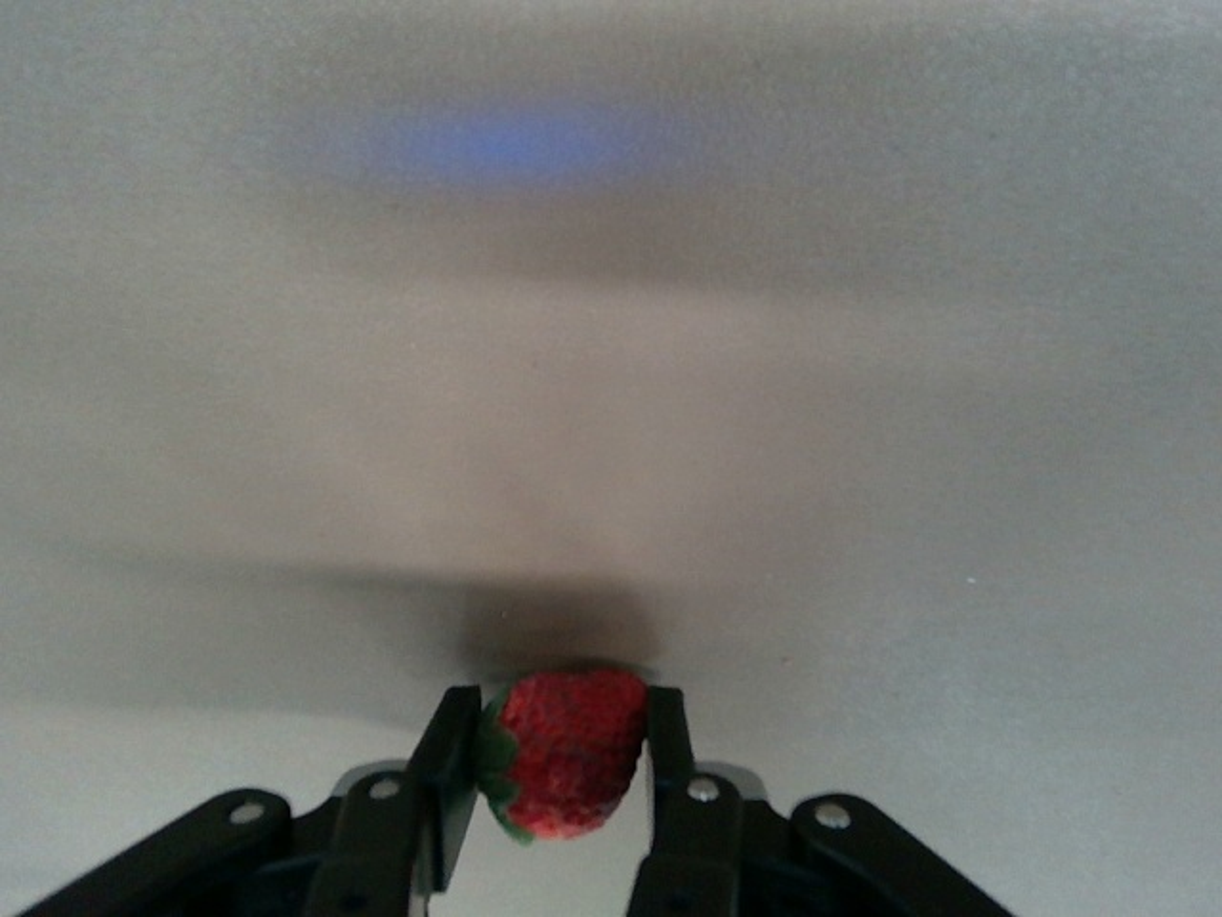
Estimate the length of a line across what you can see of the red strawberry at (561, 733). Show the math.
True size ≈ 3.1 cm
Opposite edges: (558, 674), (568, 838)
Apparent size = √((568 - 558)² + (838 - 674)²) = 164 px
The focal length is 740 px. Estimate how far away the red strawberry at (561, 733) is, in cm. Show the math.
Distance = focal length × true size / apparent size = 740 × 3.1 / 164 = 14.0 cm
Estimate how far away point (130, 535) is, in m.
0.140
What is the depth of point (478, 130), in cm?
10.5
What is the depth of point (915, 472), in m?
0.137
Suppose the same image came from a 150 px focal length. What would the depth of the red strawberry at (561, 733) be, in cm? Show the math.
Distance = focal length × true size / apparent size = 150 × 3.1 / 164 = 2.8 cm
